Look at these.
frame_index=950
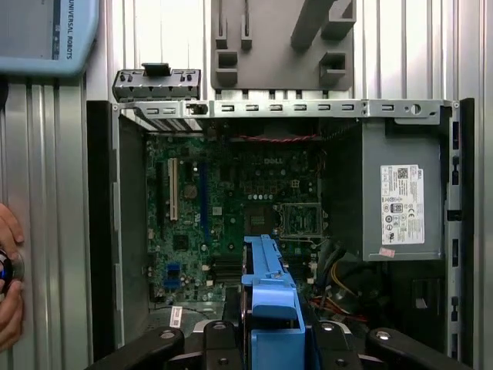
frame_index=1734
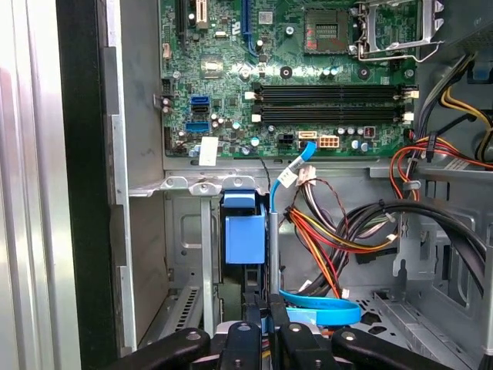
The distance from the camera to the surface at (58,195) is 0.15 m.
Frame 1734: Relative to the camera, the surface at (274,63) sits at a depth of 0.30 m.
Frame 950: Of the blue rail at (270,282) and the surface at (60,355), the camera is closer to the blue rail at (270,282).
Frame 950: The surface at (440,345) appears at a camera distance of 0.30 m.
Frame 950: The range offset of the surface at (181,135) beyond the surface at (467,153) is 0.15 m.
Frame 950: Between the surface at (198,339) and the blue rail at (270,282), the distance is 0.04 m.
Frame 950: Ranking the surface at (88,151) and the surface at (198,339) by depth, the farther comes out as the surface at (88,151).
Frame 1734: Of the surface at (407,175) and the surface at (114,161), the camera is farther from the surface at (407,175).
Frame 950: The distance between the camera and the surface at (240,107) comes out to 0.28 m.
